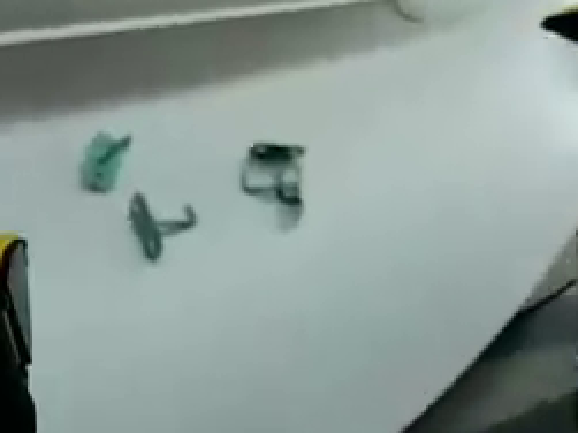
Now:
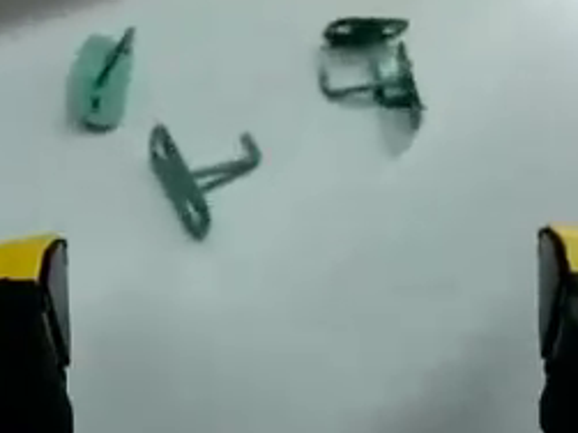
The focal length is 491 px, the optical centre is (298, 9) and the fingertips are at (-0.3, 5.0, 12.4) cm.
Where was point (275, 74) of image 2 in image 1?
[213, 172]
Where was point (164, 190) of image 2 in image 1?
[136, 232]
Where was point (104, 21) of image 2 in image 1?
[109, 123]
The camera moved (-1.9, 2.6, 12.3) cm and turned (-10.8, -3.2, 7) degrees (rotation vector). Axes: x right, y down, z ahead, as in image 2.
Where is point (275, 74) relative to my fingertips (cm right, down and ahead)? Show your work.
Same point in image 1: (213, 172)
Lens distortion: too large to triangulate
Depth ~ 22.5 cm
Right of the camera = (x - centre x) * depth / focal length = (275 - 298) * 22.5 / 491 = -1.1 cm
Down from the camera = (y - centre y) * depth / focal length = (74 - 9) * 22.5 / 491 = 3.0 cm
From the fingertips = (right, down, depth) - fingertips = (-1.1, 3.0, 22.5) - (-0.3, 5.0, 12.4) = (-0.8, -2.0, 10.1) cm
Would closing now pinch that exact spot? no
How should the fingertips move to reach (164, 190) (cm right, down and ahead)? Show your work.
Same point in image 1: (136, 232)
Lens distortion: too large to triangulate
Depth ~ 17.2 cm
Right of the camera ~ -5.1 cm
Down from the camera ~ 6.8 cm
From the fingertips = (right, down, depth) - fingertips = (-5.1, 6.8, 17.2) - (-0.3, 5.0, 12.4) = (-4.8, 1.8, 4.8) cm
Would closing now pinch that exact spot? no
